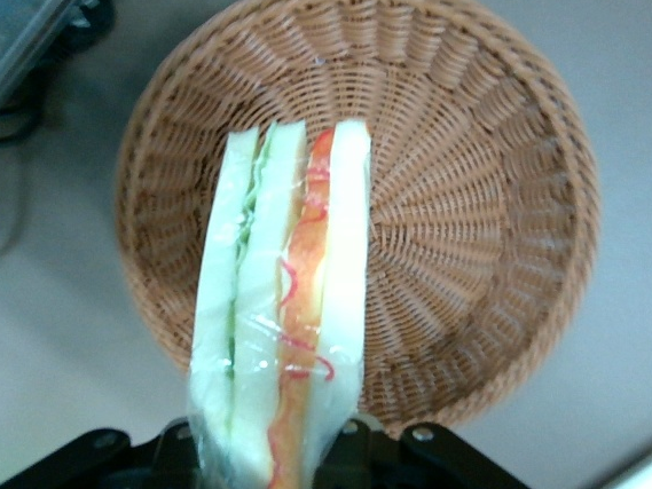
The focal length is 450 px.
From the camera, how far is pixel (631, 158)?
Pixel (631, 158) sits about 29.6 cm away.
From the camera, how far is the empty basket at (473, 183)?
The empty basket at (473, 183) sits about 29.2 cm away.
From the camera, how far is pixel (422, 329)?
Pixel (422, 329) sits about 32.4 cm away.
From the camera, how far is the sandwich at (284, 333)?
The sandwich at (284, 333) sits about 11.4 cm away.
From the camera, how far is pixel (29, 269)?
Pixel (29, 269) sits about 35.8 cm away.
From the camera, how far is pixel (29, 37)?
Pixel (29, 37) sits about 23.2 cm away.
